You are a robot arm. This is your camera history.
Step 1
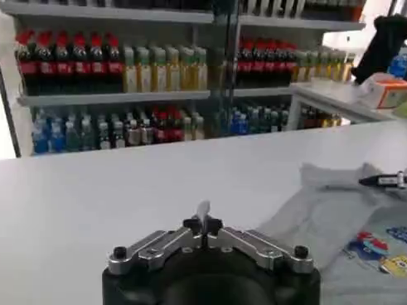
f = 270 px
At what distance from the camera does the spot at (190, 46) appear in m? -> 1.410
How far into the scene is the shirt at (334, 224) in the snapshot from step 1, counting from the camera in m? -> 0.410
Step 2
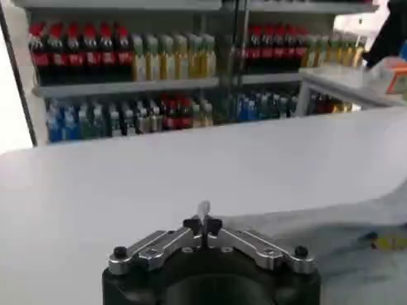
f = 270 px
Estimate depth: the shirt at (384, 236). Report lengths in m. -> 0.379
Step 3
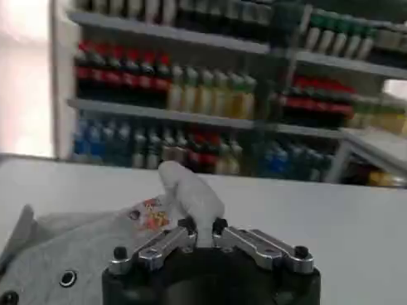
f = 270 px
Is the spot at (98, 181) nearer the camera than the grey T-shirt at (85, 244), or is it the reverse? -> grey T-shirt at (85, 244)
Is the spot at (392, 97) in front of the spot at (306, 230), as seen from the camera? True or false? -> False.
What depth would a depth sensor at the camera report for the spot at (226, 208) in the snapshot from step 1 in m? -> 0.425
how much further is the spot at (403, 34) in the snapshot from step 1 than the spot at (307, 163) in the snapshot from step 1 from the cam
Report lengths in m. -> 0.868
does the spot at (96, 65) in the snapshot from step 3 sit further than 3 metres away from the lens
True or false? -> False.
